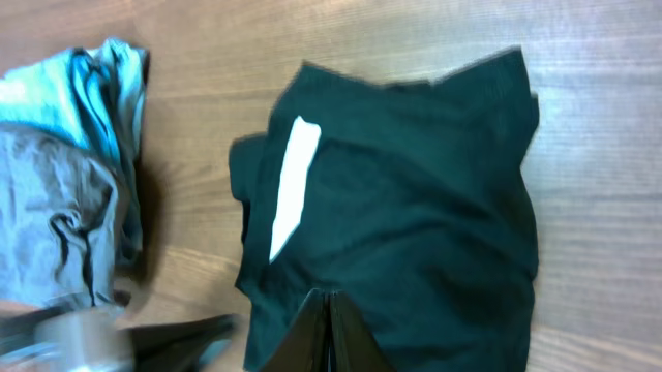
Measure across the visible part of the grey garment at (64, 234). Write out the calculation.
True span ≈ 19.1 cm
Opposite edges: (64, 143), (64, 298)
Span in the image = 298 - 143 = 155 px
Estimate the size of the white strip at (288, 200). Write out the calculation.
True span ≈ 14.1 cm
Opposite edges: (275, 257), (307, 123)
Span in the image = √((307 - 275)² + (257 - 123)²) = 138 px
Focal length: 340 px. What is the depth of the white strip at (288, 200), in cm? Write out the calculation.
Depth = focal length · true span / span in the image = 340 · 14.1 / 138 = 34.7 cm
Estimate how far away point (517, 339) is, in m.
0.268
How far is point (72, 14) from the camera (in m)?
0.555
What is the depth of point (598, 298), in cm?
27.3
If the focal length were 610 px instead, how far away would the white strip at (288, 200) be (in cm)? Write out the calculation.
Depth = focal length · true span / span in the image = 610 · 14.1 / 138 = 62.3 cm
